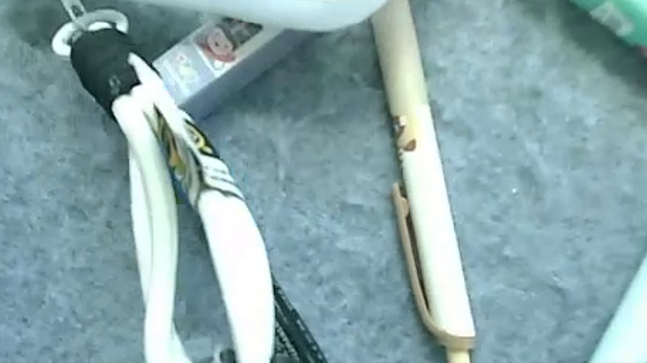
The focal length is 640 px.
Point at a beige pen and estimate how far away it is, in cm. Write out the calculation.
Pixel: (426, 207)
Edges: (392, 195), (444, 185)
Apparent size = sqrt((444 - 392)^2 + (195 - 185)^2) = 53 px
Actual size ≈ 1.4 cm
Depth = focal length * actual size / apparent size = 640 * 1.4 / 53 = 16.9 cm
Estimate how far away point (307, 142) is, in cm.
18.5
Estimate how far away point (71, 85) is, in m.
0.196
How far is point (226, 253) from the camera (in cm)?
13.0
